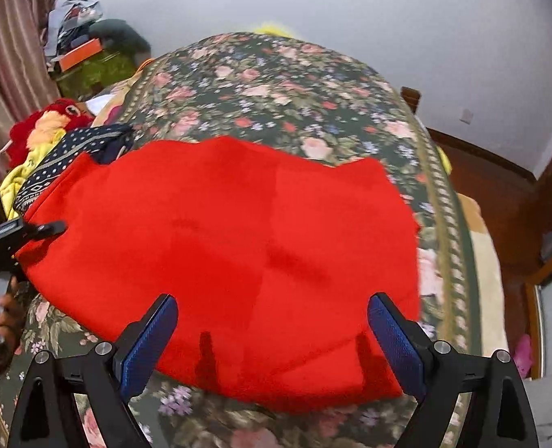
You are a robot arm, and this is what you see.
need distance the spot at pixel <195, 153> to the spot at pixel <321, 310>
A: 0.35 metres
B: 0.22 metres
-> B
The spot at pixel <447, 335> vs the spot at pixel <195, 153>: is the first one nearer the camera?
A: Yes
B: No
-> A
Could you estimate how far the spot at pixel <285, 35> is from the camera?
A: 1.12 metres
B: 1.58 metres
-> A
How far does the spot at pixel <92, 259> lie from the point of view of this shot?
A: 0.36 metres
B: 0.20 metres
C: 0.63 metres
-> B
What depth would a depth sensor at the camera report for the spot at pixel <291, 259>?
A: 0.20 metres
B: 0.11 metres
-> A
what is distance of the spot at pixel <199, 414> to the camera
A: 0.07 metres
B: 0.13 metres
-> B
